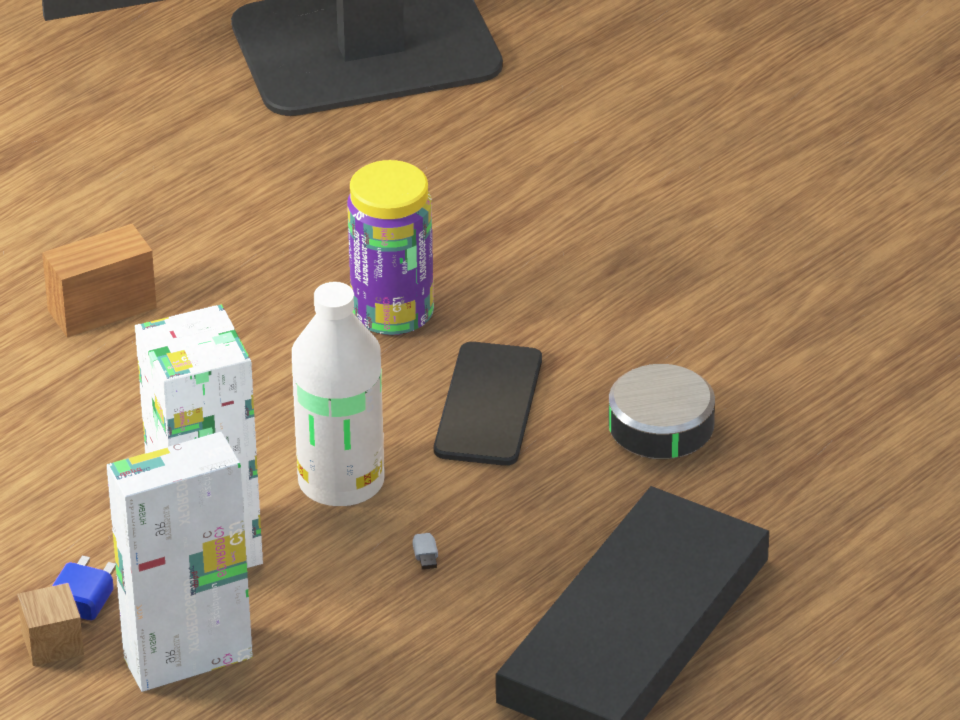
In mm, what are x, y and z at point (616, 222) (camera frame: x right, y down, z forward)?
(117, -117, 3516)

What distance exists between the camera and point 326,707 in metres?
3.07

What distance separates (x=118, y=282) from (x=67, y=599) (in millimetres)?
379

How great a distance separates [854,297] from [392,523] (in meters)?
0.47

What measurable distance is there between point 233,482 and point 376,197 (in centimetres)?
40.6

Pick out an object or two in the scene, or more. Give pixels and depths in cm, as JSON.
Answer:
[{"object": "USB stick", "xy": [425, 550], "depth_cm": 319.2}, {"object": "bottle", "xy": [338, 403], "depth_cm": 317.4}]

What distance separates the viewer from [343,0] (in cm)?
363.7

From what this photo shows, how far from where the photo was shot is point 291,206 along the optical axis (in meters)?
3.54

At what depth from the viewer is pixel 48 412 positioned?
10.933 feet

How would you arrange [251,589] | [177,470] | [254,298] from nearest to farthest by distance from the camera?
[177,470] → [251,589] → [254,298]

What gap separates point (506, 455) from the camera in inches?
128.94

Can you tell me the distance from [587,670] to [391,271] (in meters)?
0.45

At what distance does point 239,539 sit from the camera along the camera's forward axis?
9.945 feet

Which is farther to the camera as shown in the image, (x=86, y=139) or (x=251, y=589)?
(x=86, y=139)

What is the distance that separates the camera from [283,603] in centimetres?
315.9

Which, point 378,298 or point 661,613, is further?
point 378,298

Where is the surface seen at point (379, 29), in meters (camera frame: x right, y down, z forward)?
(-0.090, -0.295, 3.668)

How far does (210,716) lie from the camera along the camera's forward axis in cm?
306.6
